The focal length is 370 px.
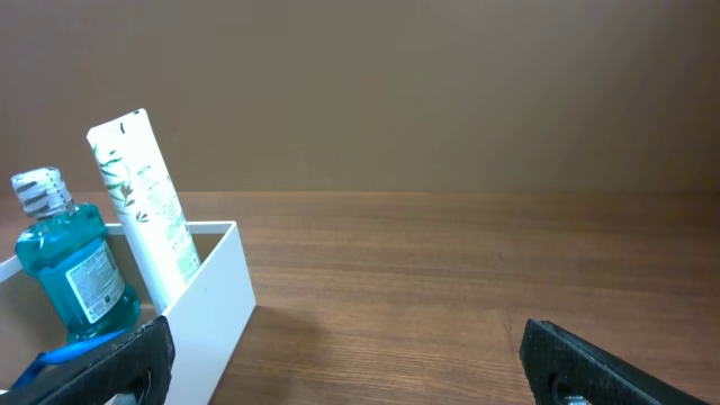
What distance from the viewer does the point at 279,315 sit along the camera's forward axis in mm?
377

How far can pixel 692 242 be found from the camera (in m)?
0.444

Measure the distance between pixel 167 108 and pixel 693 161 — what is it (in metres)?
0.849

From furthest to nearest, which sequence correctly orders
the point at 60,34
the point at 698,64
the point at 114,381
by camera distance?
the point at 60,34 → the point at 698,64 → the point at 114,381

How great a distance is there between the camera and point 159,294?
0.308 meters

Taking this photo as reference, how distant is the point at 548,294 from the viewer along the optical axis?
378 mm

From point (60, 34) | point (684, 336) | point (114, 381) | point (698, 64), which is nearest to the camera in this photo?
point (114, 381)

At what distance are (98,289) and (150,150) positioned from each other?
140mm

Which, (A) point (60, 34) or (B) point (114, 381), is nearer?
(B) point (114, 381)

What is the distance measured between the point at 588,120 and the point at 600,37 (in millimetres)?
115

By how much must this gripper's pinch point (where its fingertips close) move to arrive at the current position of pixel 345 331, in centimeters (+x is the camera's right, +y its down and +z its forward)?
(-1.0, 9.0, 25.7)

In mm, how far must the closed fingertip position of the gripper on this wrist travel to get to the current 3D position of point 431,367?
246

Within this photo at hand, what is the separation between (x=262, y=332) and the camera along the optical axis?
35.7 cm

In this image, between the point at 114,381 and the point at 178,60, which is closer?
the point at 114,381

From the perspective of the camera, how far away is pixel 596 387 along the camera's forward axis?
7.0 cm

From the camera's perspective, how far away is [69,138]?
687 millimetres

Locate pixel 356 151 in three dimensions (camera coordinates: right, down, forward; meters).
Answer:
(-0.001, -0.084, 0.617)

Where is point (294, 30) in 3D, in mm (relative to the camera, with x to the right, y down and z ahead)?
(-93, -254, 541)

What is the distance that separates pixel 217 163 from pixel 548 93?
55.9cm

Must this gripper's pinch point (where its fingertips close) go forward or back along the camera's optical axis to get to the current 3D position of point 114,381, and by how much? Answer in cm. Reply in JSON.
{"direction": "back", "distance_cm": 2.5}

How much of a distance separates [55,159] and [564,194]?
94.0cm

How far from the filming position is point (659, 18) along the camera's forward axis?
47.1cm

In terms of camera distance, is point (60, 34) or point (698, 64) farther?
point (60, 34)

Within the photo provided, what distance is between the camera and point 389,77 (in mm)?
553

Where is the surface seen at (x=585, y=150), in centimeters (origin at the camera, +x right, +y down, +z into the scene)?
(35.5, -7.9, 56.2)

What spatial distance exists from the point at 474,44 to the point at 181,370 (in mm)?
519

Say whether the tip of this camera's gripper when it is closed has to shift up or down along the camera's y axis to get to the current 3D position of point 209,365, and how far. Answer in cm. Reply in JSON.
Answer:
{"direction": "down", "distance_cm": 9.6}
